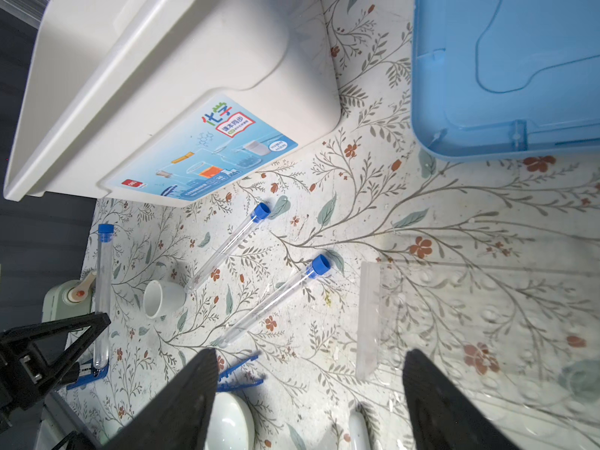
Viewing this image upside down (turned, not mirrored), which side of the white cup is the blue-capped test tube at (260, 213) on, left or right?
left
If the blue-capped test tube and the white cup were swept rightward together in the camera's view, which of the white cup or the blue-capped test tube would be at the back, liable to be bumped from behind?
the white cup
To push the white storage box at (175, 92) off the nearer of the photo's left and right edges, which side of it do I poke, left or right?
right
